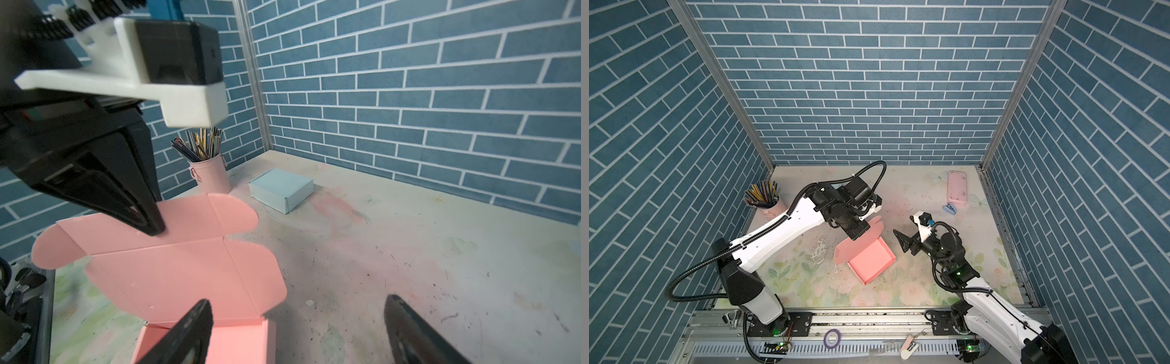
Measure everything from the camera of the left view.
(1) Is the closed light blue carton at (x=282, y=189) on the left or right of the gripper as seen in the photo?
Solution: left
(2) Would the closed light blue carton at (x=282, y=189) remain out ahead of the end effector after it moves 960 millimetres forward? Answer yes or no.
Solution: no
